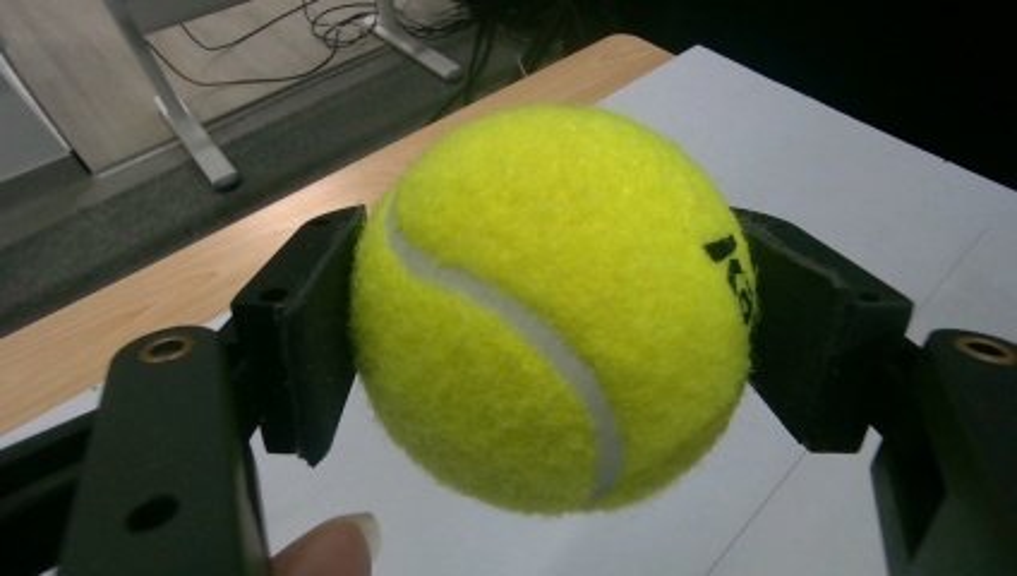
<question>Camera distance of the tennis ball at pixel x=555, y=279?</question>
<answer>7.2 centimetres.</answer>
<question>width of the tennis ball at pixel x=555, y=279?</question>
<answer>6.7 centimetres.</answer>
